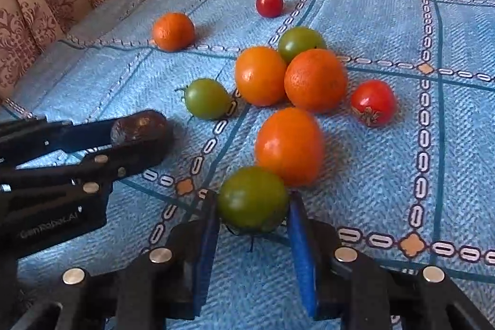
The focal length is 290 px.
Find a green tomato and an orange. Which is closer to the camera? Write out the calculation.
Green tomato: at (252, 198), depth ≈ 10.9 cm
Orange: at (289, 146), depth ≈ 13.3 cm
Depths: 10.9 < 13.3
Answer: green tomato
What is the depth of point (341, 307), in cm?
6.3
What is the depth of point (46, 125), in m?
0.16
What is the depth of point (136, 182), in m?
0.18
